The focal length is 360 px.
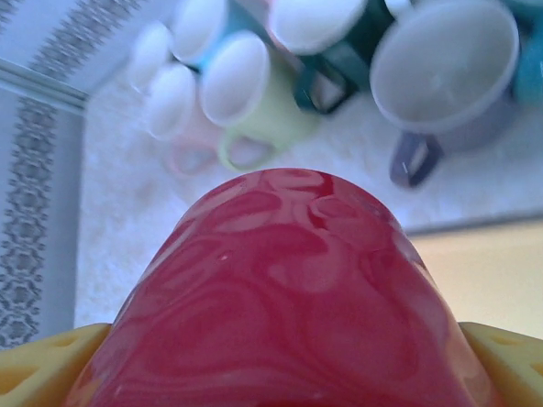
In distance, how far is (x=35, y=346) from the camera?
78 millimetres

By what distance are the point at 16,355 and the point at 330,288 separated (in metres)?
0.066

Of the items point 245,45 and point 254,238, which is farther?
point 245,45

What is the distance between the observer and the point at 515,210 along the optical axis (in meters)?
0.255

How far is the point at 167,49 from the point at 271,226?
1.299 feet

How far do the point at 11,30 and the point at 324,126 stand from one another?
615mm

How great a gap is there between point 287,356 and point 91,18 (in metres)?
0.734

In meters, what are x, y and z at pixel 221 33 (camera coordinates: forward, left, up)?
(0.343, 0.047, 0.162)

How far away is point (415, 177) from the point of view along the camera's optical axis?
0.883 ft

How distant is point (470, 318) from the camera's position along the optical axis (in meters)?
0.258

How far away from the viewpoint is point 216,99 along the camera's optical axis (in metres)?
0.344

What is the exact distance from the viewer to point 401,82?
0.842 ft

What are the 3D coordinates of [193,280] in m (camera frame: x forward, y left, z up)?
(0.068, 0.014, -0.014)

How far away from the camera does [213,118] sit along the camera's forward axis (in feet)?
1.069

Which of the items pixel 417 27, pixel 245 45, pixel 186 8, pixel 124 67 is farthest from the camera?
pixel 124 67

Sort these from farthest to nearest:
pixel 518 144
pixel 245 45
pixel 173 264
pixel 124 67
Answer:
pixel 124 67
pixel 245 45
pixel 518 144
pixel 173 264

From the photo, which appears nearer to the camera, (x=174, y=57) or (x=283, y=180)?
(x=283, y=180)

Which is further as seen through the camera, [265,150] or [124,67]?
[124,67]

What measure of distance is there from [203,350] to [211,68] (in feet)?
1.065

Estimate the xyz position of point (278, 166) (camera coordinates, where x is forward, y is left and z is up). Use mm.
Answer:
(402, -8, 41)

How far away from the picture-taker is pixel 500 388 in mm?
65

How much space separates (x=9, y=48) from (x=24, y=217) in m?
0.315

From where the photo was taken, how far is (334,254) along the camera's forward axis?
7.2cm
